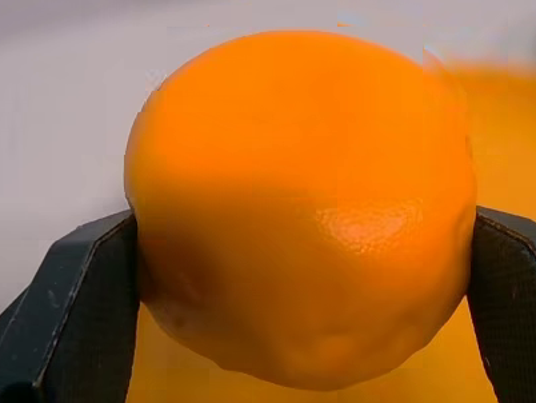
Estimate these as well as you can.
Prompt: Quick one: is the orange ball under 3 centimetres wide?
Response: No

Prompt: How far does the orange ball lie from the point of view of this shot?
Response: 7.8 centimetres

